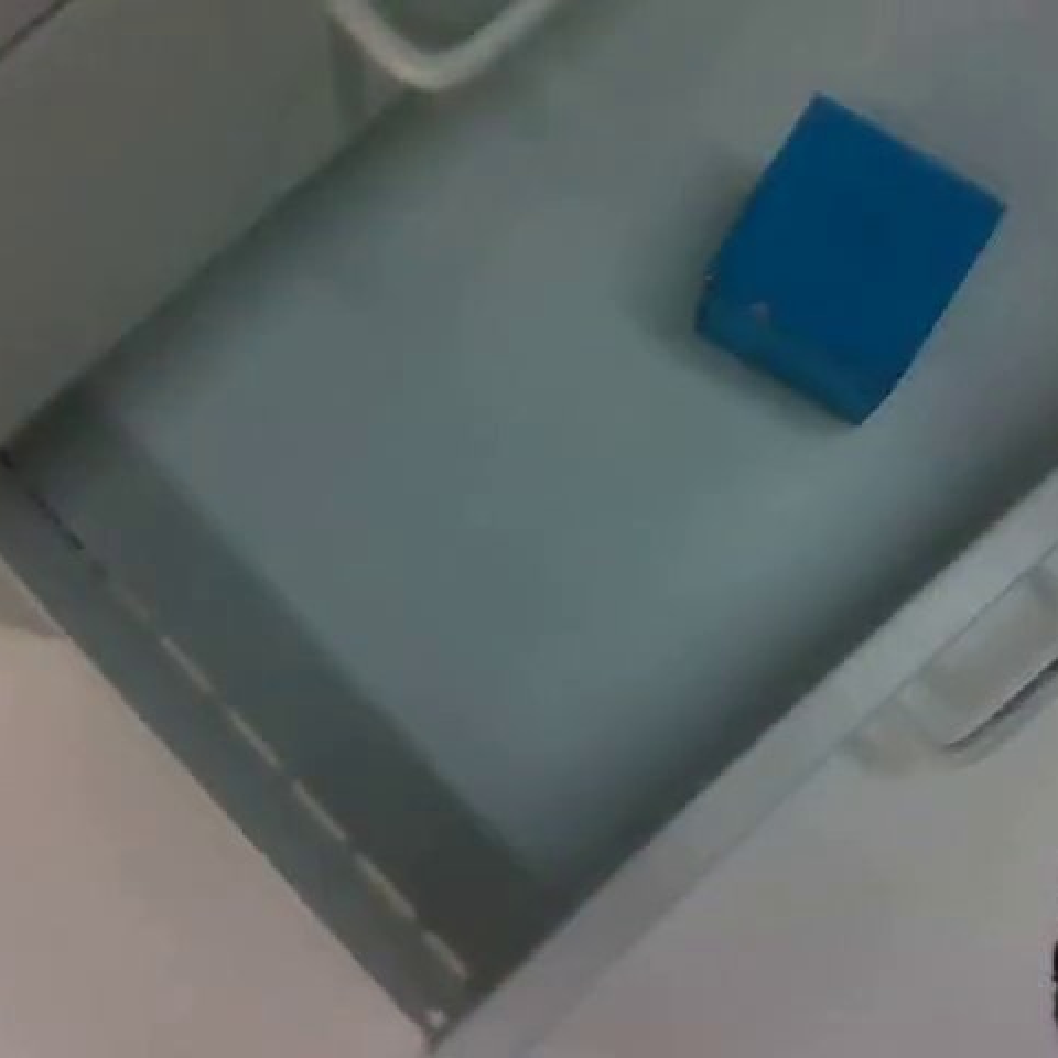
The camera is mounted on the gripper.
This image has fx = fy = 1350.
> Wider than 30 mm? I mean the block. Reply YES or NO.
YES
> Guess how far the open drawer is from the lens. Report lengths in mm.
341 mm
